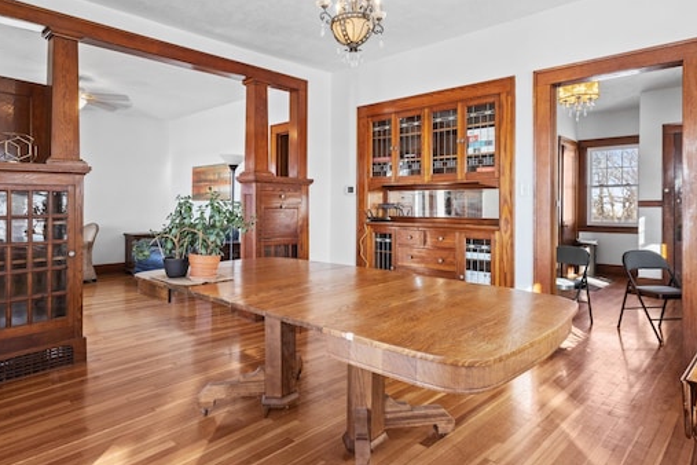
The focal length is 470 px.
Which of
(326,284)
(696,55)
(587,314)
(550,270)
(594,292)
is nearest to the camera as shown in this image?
(326,284)

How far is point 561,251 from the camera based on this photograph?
5.05 metres

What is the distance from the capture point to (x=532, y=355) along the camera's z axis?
1.34 m

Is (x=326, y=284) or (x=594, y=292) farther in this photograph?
(x=594, y=292)

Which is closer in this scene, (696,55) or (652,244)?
(696,55)

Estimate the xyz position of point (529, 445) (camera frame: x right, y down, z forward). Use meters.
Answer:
(0.86, 1.01, 2.26)

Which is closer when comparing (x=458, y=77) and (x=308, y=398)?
(x=308, y=398)

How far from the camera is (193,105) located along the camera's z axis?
24.2ft

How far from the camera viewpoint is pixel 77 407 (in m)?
2.57

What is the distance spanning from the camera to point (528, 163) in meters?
4.21

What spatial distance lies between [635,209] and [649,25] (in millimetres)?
4763

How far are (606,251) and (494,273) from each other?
14.4ft

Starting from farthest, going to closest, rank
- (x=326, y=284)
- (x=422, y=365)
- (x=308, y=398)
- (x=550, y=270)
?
(x=550, y=270)
(x=308, y=398)
(x=326, y=284)
(x=422, y=365)

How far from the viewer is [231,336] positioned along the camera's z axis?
13.4 feet

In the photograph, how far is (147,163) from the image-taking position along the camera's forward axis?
823cm

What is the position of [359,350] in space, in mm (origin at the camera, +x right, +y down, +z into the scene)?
(30, 340, 1347)

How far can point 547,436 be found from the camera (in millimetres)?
2354

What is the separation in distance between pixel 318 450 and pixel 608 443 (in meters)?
1.39

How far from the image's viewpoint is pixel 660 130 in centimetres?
663

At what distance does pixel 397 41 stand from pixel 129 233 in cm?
566

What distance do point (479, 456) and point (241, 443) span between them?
43.6 inches

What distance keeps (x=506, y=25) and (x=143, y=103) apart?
549 centimetres

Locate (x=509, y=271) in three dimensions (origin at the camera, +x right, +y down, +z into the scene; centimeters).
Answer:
(145, 36, 430)
